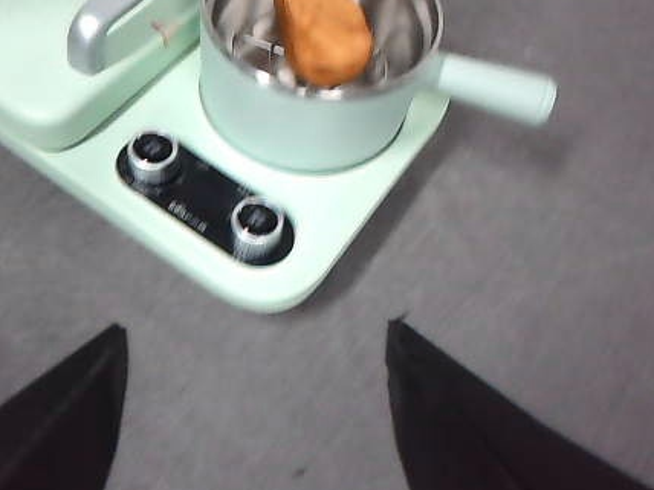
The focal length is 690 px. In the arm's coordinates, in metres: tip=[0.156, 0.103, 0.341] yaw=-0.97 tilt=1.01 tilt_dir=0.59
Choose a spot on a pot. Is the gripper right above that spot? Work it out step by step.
Pot: at (317, 99)
Going straight down, the gripper lands: below the image
Error right in the image ≈ 0.040 m
Error up in the image ≈ 0.231 m
Image right, in the arm's axes = (cos(yaw), sin(yaw)) = (cos(-0.97), sin(-0.97)) = (0.565, -0.825)
Image up, in the arm's axes = (-sin(yaw), cos(yaw)) = (0.825, 0.565)
Move = error right × image right + error up × image up = 0.040 × (0.565, -0.825) + 0.231 × (0.825, 0.565) = (0.213, 0.098) m
New position = tip + move = (0.156, 0.103) + (0.213, 0.098) = (0.369, 0.201) m
Length of the move = √(0.213² + 0.098²) = 0.234 m
Lined up (within 0.02 m)? 0.234 ≥ 0.02, so no
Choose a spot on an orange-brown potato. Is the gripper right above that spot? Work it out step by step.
Orange-brown potato: at (323, 25)
Going straight down, the gripper lands: below the image
Error right in the image ≈ 0.047 m
Error up in the image ≈ 0.289 m
Image right, in the arm's axes = (cos(yaw), sin(yaw)) = (cos(-0.97), sin(-0.97)) = (0.565, -0.825)
Image up, in the arm's axes = (-sin(yaw), cos(yaw)) = (0.825, 0.565)
Move = error right × image right + error up × image up = 0.047 × (0.565, -0.825) + 0.289 × (0.825, 0.565) = (0.265, 0.125) m
New position = tip + move = (0.156, 0.103) + (0.265, 0.125) = (0.421, 0.228) m
Length of the move = √(0.265² + 0.125²) = 0.293 m
Lined up (within 0.02 m)? 0.293 ≥ 0.02, so no
